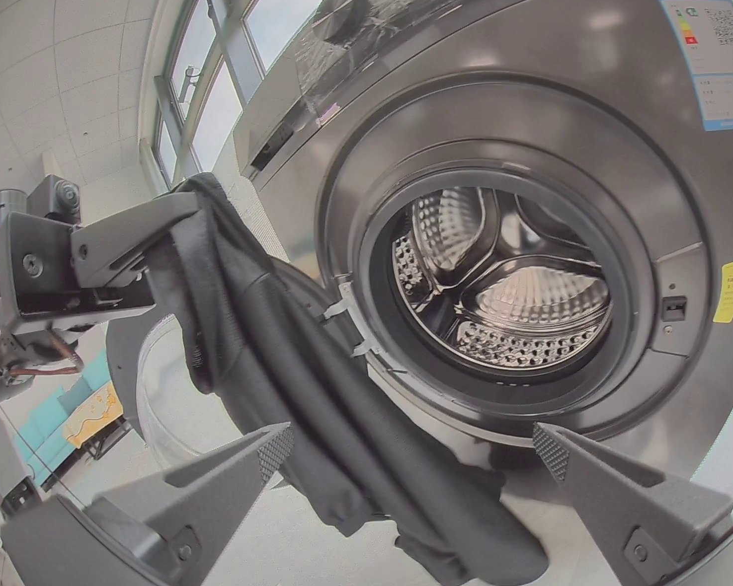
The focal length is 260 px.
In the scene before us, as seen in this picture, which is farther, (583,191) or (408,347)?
(408,347)

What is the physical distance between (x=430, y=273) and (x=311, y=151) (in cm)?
43.0

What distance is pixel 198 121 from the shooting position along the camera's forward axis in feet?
5.777

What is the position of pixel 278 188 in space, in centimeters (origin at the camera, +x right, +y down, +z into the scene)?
(-12.8, -14.8, 35.2)

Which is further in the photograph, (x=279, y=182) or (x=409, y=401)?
(x=409, y=401)

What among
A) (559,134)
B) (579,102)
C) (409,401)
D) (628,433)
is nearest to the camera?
(579,102)

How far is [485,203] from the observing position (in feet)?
1.469

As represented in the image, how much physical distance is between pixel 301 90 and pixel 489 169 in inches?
8.27

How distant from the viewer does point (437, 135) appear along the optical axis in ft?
0.630

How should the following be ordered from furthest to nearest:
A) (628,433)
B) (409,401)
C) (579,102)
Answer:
(409,401) → (628,433) → (579,102)

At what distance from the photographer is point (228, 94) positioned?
53.20 inches

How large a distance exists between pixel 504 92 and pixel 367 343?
0.362 m

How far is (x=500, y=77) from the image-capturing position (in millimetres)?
132

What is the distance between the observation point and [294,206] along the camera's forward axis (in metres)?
0.350

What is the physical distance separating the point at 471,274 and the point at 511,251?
4.32 inches

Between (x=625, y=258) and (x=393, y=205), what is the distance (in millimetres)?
213

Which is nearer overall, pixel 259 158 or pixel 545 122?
pixel 545 122

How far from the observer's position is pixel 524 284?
1.575ft

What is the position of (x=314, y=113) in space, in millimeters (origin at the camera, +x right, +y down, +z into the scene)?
(-60, -190, 243)

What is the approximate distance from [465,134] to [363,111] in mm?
99

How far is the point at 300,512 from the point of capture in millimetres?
593

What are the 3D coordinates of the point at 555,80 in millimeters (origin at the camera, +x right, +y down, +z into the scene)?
(116, -142, 109)

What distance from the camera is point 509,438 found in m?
0.316
